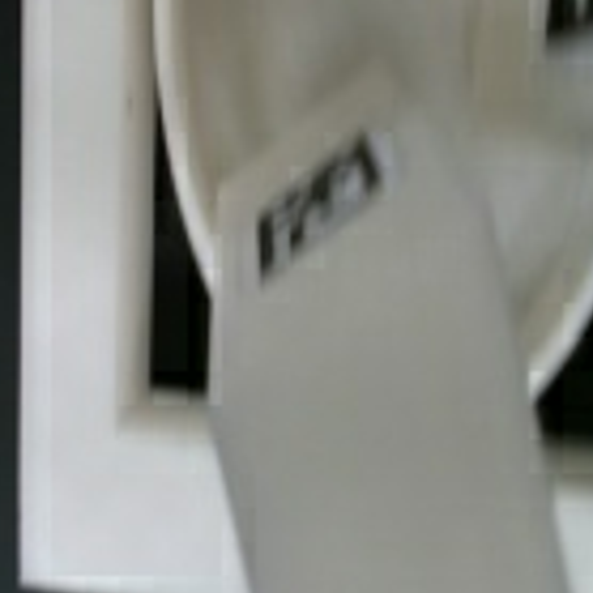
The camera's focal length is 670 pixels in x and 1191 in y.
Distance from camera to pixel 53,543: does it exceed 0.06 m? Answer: Yes
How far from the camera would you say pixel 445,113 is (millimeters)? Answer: About 156 mm.
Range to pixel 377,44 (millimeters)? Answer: Its depth is about 156 mm.
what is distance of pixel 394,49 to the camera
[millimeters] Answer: Around 156 mm.
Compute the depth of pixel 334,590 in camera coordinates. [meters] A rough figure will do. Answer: Its depth is about 0.08 m.
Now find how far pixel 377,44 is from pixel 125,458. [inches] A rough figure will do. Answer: Close to 3 in.
